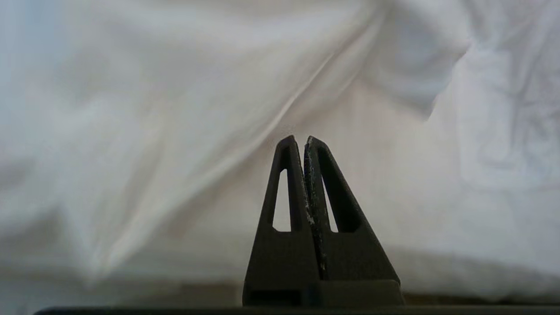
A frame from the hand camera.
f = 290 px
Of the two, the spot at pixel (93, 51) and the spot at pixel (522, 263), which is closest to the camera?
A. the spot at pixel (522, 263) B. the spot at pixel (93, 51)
B
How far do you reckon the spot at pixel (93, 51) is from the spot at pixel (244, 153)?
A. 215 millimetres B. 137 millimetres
B
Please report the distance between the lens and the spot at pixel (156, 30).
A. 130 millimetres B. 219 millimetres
B
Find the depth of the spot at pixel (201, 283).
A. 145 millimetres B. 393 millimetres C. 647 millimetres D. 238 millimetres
D
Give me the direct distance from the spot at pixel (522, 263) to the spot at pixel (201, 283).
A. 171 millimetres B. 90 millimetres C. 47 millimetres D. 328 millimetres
D
